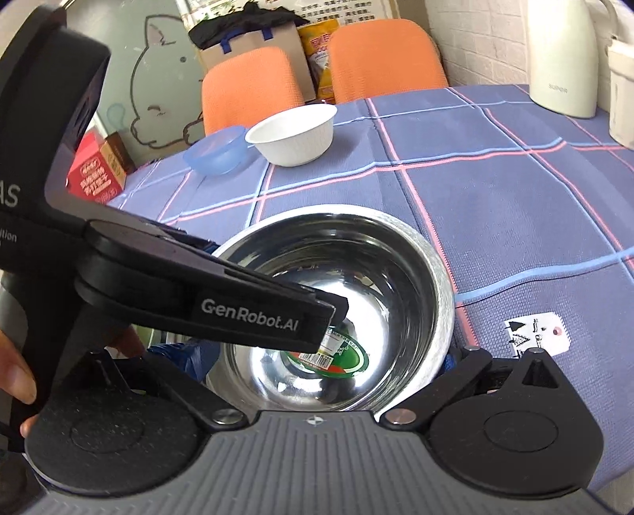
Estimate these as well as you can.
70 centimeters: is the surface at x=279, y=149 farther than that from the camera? Nope.
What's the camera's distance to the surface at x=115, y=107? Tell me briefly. Depth: 128.5 centimeters.
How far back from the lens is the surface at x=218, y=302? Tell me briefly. 7.1 centimeters or so.
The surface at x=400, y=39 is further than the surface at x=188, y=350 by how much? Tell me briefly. Roughly 62.7 centimeters farther from the camera.
